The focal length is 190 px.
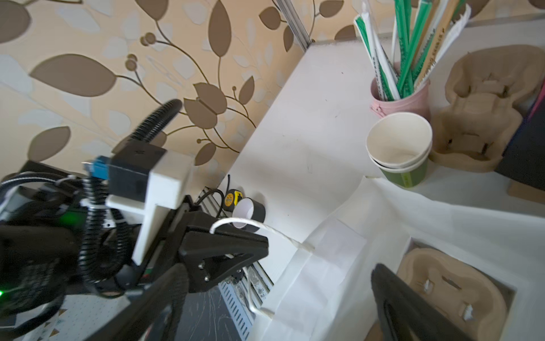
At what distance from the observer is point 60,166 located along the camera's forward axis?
1.722 feet

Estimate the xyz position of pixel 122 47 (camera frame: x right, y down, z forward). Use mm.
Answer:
(-427, -302, 519)

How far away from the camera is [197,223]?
0.603 feet

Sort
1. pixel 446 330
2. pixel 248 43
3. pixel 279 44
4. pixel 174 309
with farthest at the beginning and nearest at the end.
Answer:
1. pixel 279 44
2. pixel 248 43
3. pixel 174 309
4. pixel 446 330

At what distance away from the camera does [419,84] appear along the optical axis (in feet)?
1.04

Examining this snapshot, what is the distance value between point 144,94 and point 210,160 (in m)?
0.30

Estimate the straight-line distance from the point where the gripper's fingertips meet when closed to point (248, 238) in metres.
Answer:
0.10

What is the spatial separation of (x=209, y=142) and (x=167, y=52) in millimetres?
302

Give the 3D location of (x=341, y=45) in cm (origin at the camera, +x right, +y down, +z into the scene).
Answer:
(21.9, -39.9, 67.9)

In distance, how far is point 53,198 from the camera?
0.630 ft

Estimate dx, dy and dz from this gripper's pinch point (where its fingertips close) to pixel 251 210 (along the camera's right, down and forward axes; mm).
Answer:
(-81, 74, 463)

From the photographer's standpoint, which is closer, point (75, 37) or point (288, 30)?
point (75, 37)

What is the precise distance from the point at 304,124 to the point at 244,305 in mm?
494

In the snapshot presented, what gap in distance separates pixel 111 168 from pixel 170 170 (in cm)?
3.3

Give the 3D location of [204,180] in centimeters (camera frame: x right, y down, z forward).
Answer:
(-30.9, 5.7, 79.2)

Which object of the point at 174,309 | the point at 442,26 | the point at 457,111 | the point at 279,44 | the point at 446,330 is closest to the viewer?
the point at 446,330

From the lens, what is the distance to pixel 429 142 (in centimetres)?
26.1

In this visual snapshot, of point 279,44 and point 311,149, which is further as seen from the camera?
point 279,44

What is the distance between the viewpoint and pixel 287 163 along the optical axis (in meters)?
0.58

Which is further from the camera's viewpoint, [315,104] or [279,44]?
[279,44]

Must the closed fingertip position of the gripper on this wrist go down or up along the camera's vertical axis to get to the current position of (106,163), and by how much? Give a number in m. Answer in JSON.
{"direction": "up", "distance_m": 0.052}

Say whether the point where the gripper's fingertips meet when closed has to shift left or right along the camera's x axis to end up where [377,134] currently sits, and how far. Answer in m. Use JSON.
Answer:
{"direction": "right", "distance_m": 0.167}

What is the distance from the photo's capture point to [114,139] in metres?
0.57

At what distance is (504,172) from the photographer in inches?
9.76

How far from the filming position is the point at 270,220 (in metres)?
0.53

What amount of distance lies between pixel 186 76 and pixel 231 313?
0.67 m

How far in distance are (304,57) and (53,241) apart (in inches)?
33.14
